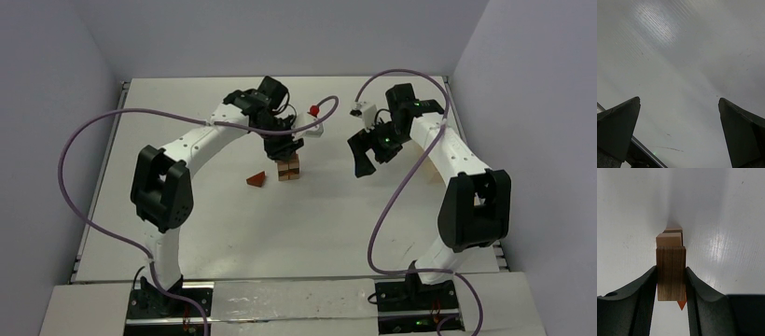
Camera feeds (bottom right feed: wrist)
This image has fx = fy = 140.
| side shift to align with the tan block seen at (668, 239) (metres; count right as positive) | -0.003 |
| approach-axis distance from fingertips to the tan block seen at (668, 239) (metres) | 0.031 |
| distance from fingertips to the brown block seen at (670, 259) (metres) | 0.013 |
